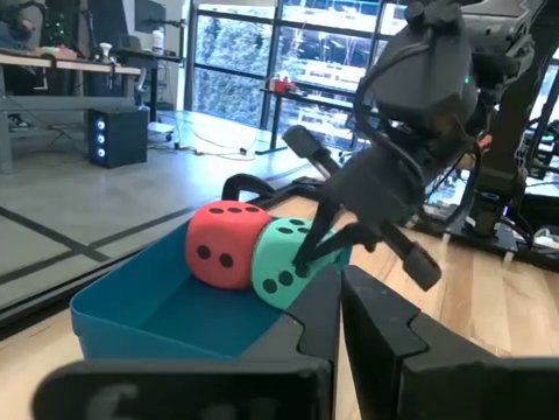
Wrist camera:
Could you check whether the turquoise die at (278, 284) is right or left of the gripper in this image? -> Left.
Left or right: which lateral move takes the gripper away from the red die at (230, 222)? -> Right.
